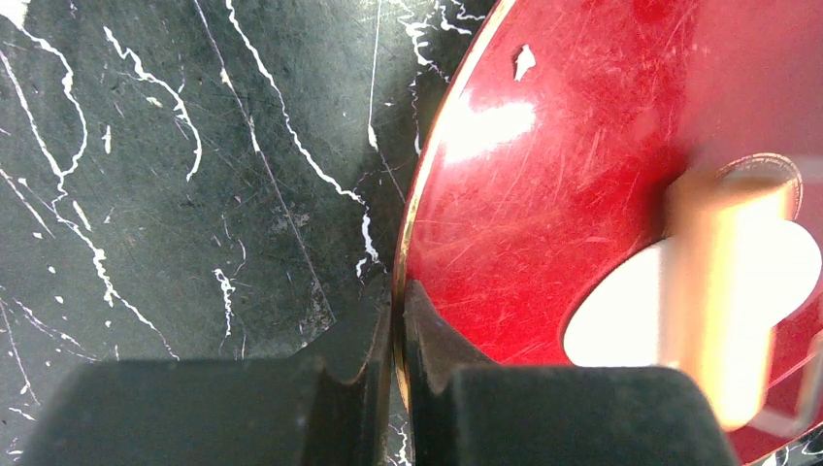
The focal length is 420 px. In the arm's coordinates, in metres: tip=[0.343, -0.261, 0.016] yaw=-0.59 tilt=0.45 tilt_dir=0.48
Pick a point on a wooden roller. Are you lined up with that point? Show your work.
Wooden roller: pixel (724, 209)
Spot straight below the gripper: (396, 285)
Offset right in the image ≈ 0.115 m
Offset up in the image ≈ 0.026 m
Image right, in the arm's axes = (cos(yaw), sin(yaw)) = (cos(-0.59), sin(-0.59)) = (0.831, -0.556)
Image up, in the arm's axes = (-sin(yaw), cos(yaw)) = (0.556, 0.831)
Move = offset right · image right + offset up · image up = 0.115 · (0.831, -0.556) + 0.026 · (0.556, 0.831) = (0.110, -0.042) m
Target = tip + move = (0.343, -0.261) + (0.110, -0.042) = (0.453, -0.303) m
Distance to move = √(0.110² + (-0.042)²) = 0.118 m
Lined up (within 0.02 m)? 0.118 ≥ 0.02, so no
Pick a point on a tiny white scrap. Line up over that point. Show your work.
Tiny white scrap: pixel (527, 62)
Spot straight below the gripper: (396, 285)
Offset right in the image ≈ 0.038 m
Offset up in the image ≈ 0.074 m
Image right, in the arm's axes = (cos(yaw), sin(yaw)) = (cos(-0.59), sin(-0.59)) = (0.831, -0.556)
Image up, in the arm's axes = (-sin(yaw), cos(yaw)) = (0.556, 0.831)
Move = offset right · image right + offset up · image up = 0.038 · (0.831, -0.556) + 0.074 · (0.556, 0.831) = (0.073, 0.040) m
Target = tip + move = (0.343, -0.261) + (0.073, 0.040) = (0.416, -0.221) m
Distance to move = √(0.073² + 0.040²) = 0.083 m
Lined up before the move (within 0.02 m)? 0.083 ≥ 0.02, so no
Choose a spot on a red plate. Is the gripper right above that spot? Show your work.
Red plate: pixel (664, 80)
Spot straight below the gripper: (396, 285)
Offset right in the image ≈ 0.089 m
Offset up in the image ≈ 0.068 m
Image right, in the arm's axes = (cos(yaw), sin(yaw)) = (cos(-0.59), sin(-0.59)) = (0.831, -0.556)
Image up, in the arm's axes = (-sin(yaw), cos(yaw)) = (0.556, 0.831)
Move = offset right · image right + offset up · image up = 0.089 · (0.831, -0.556) + 0.068 · (0.556, 0.831) = (0.112, 0.007) m
Target = tip + move = (0.343, -0.261) + (0.112, 0.007) = (0.455, -0.254) m
Distance to move = √(0.112² + 0.007²) = 0.112 m
Lined up (within 0.02 m)? 0.112 ≥ 0.02, so no
